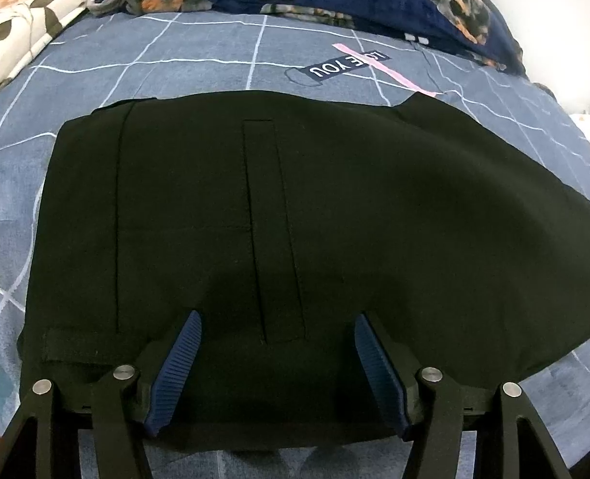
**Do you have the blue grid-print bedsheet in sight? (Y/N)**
Y.

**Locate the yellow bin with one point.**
I can't tell, because I don't see any yellow bin.

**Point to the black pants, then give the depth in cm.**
323,209, 13.9 cm

